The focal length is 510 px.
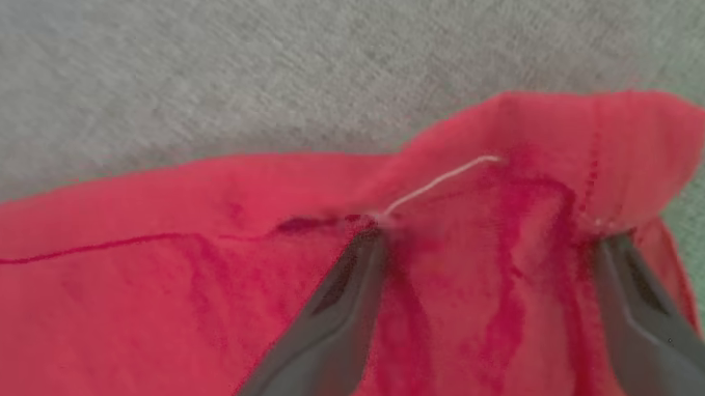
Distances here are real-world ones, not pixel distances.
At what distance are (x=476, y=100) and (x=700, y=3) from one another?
0.049 m

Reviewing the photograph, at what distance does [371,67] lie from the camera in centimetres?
10.9

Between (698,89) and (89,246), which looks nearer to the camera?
(698,89)

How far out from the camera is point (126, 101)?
5.09 inches

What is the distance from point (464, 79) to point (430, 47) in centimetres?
1.0

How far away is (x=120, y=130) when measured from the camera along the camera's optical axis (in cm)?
13.0

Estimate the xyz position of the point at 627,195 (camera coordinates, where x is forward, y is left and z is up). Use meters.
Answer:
(0.083, -0.048, 0.000)

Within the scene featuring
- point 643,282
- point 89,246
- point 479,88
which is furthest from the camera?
point 89,246

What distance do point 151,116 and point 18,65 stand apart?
0.038 meters

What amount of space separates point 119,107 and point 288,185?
0.156ft

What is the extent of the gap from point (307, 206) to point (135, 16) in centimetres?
6.2

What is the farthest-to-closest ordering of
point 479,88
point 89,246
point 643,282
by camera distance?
point 89,246 > point 479,88 > point 643,282

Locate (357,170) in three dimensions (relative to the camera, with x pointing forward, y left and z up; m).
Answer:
(0.105, -0.001, 0.005)

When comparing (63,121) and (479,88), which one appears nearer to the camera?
(479,88)

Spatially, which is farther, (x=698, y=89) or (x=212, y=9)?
(x=212, y=9)

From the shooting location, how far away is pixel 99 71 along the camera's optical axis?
0.430 feet

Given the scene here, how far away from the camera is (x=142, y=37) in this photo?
127 mm

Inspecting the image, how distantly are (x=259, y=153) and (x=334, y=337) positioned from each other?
0.169 ft

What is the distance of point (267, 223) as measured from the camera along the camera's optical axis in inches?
4.37

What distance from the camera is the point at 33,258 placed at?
0.129m

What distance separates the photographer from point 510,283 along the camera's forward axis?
9.2 cm

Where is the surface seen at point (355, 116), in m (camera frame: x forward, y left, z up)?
(0.111, -0.001, 0.017)

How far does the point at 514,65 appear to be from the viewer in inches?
3.88
